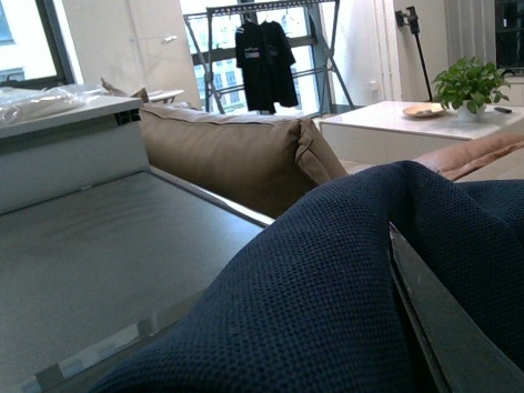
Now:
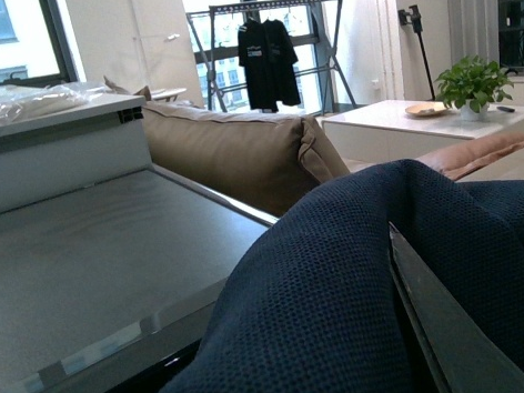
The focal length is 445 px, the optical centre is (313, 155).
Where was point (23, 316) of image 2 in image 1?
[21, 319]
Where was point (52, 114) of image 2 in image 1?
[49, 117]
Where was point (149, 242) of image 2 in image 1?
[146, 244]
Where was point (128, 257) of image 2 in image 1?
[125, 259]
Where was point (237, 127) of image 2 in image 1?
[234, 128]
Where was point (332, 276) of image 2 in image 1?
on the gripper
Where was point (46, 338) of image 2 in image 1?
[43, 340]
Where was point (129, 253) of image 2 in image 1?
[126, 255]
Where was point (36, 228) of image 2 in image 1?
[33, 230]
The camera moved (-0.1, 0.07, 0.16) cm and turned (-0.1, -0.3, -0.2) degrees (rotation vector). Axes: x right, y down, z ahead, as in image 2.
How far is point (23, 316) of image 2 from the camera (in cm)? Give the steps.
Same point in image 1: (21, 319)
Lens distortion: small
With the camera's turn undone = (21, 319) rotated by (0.1, 0.3, 0.2) degrees = (24, 317)
Disparity in x = 24 − 23 = 1 px, too small to triangulate
Estimated depth ≈ 33.1 cm
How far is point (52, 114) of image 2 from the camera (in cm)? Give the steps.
Same point in image 1: (49, 117)
Lens distortion: small
With the camera's turn undone = (49, 117) rotated by (0.1, 0.3, 0.2) degrees = (52, 115)
Disparity in y = 115 − 114 = 1 px, too small to triangulate
Estimated depth ≈ 64.2 cm
